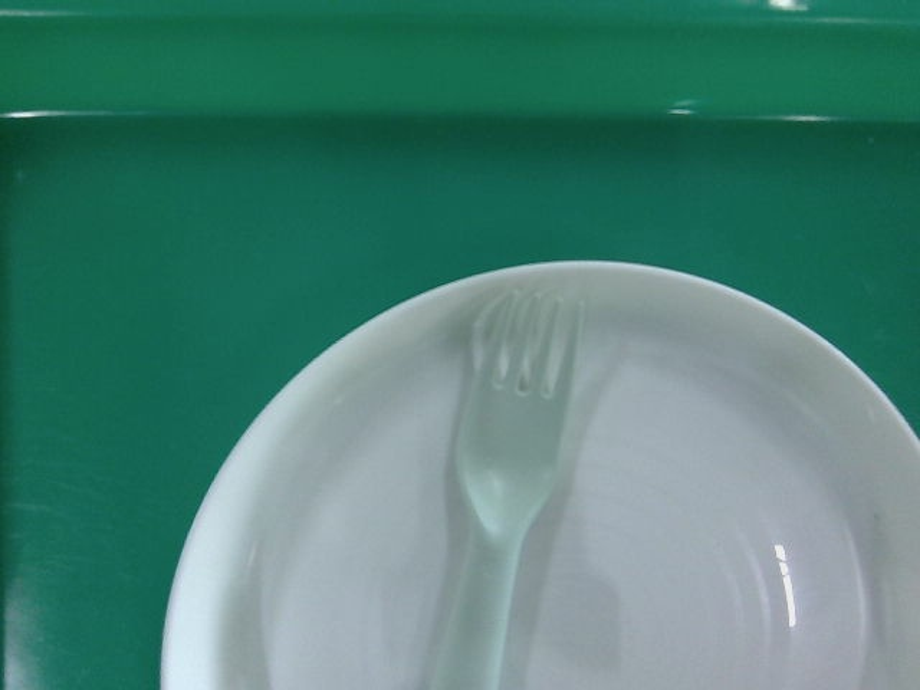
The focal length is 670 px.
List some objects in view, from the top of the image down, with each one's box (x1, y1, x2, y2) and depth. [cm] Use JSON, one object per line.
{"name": "green plastic tray", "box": [0, 0, 920, 690], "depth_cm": 16.7}
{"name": "white plate", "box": [162, 263, 920, 690], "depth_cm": 16.6}
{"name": "light green plastic fork", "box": [430, 292, 582, 690], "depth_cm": 16.3}

